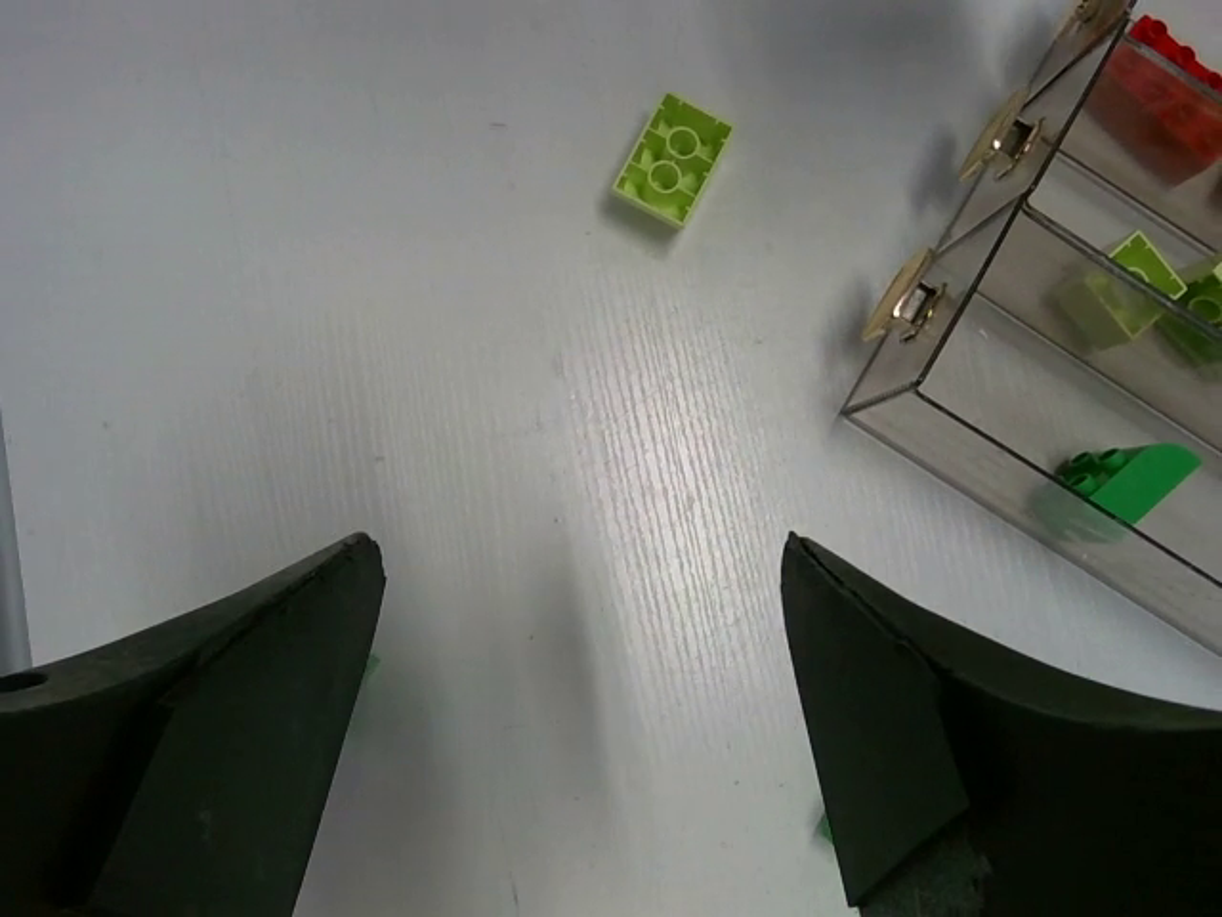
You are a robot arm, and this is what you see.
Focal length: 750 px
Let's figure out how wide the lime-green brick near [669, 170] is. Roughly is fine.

~3 cm.

